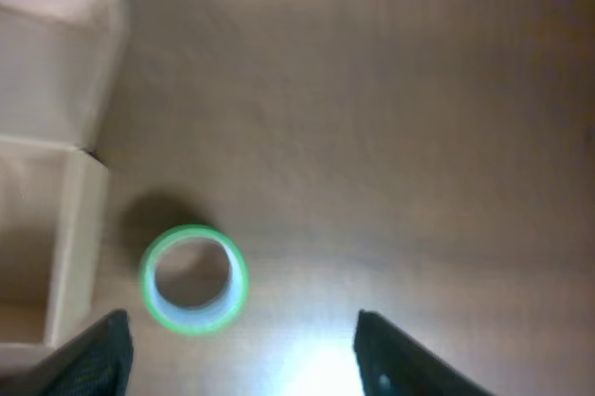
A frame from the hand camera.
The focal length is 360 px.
How far sideways, vertically and forward or back is the box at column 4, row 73 from the tool tip?
Answer:
That's 169 mm left, 47 mm up and 187 mm forward.
does the green tape roll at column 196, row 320 fall within 200 mm of gripper tips
Return a boolean.
Answer:
False
